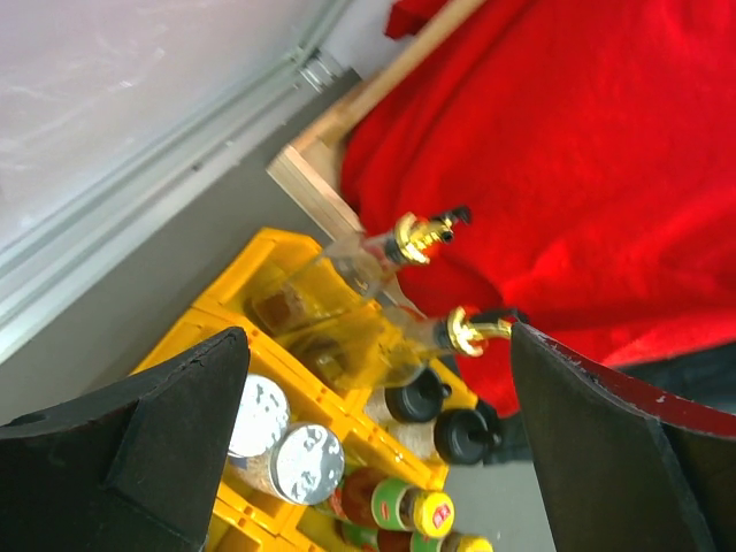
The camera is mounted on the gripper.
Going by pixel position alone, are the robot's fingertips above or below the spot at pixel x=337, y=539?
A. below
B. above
B
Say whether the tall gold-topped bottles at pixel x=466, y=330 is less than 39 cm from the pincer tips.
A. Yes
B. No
A
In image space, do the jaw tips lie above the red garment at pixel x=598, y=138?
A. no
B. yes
A
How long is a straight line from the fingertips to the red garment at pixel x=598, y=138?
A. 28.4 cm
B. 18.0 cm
A
